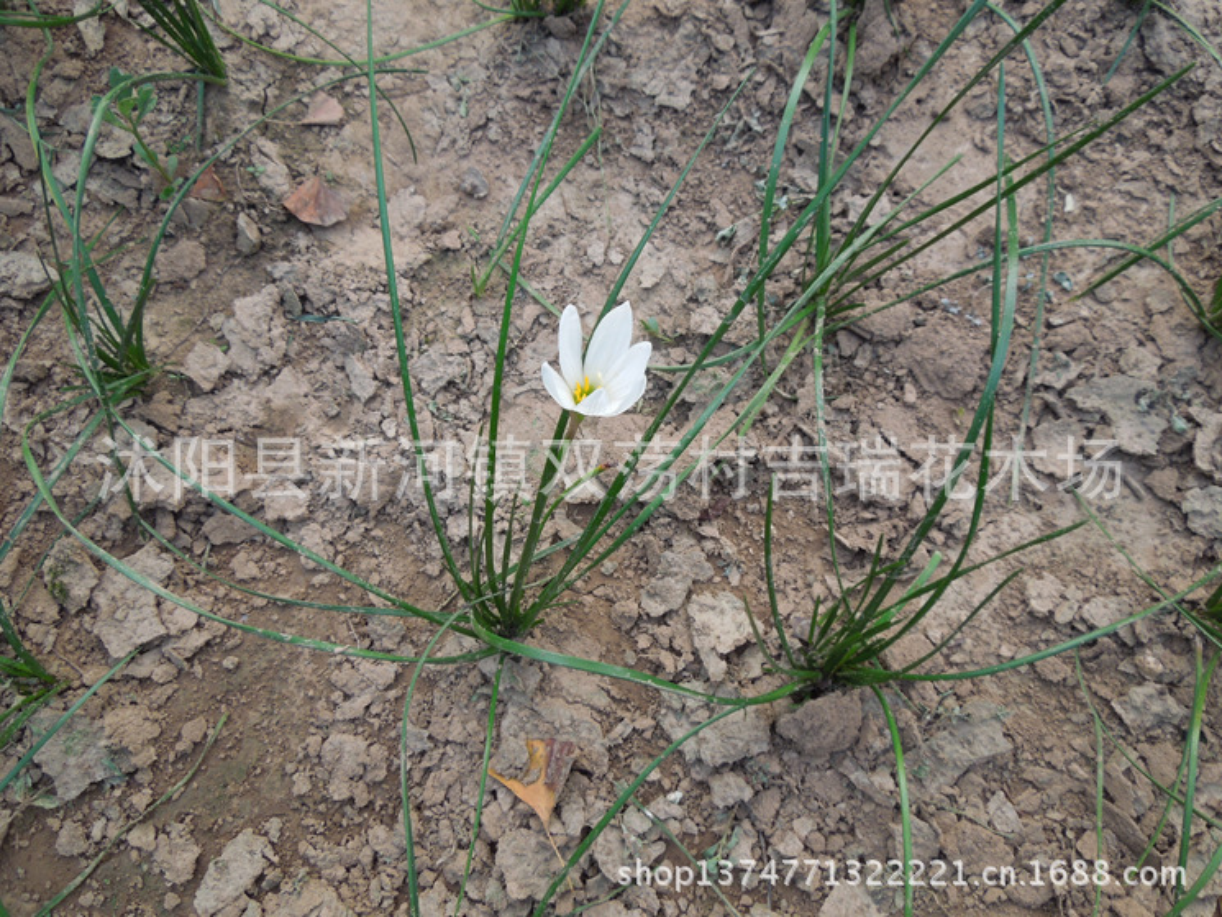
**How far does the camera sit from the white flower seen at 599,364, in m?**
About 0.302 m.

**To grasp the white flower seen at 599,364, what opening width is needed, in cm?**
About 4.1 cm.

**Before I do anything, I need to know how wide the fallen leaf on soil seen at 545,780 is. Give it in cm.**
About 3.1 cm.

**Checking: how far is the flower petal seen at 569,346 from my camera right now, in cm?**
About 28.8 cm.

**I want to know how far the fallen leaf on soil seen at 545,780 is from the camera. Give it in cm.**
About 33.8 cm.

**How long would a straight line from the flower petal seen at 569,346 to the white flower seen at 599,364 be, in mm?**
About 18 mm.

